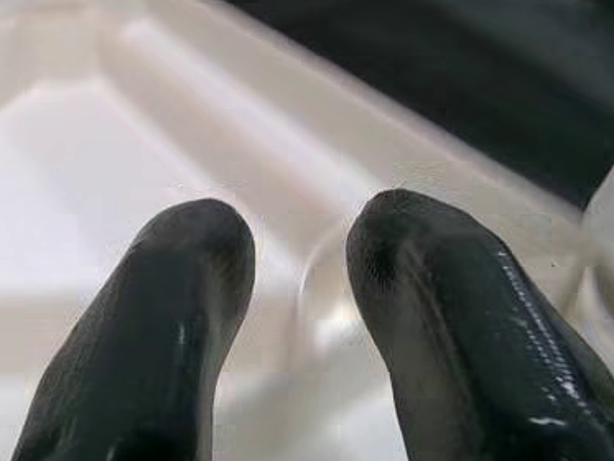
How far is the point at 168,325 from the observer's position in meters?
0.066

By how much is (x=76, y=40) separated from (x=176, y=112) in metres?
0.073

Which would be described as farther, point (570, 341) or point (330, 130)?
point (330, 130)

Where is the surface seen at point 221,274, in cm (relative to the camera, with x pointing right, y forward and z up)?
(-1.1, 8.7, -0.5)

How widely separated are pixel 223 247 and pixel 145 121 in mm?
195

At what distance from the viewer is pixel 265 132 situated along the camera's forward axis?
24.8 cm

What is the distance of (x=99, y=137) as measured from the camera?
0.857ft

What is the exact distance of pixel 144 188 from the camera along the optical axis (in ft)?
0.782

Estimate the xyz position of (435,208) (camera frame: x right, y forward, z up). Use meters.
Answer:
(0.017, 0.089, 0.003)

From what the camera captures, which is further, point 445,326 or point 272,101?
point 272,101

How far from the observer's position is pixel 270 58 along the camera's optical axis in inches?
10.47

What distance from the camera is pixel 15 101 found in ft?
0.905

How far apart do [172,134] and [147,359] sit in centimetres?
20.9

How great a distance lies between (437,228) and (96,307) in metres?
0.040

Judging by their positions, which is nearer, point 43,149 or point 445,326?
point 445,326

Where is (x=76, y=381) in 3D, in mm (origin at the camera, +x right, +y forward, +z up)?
(-22, 62, -14)

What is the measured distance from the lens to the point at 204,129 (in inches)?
9.96

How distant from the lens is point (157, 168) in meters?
0.247

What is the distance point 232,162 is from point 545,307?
0.182 metres

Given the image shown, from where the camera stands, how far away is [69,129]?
0.868 ft
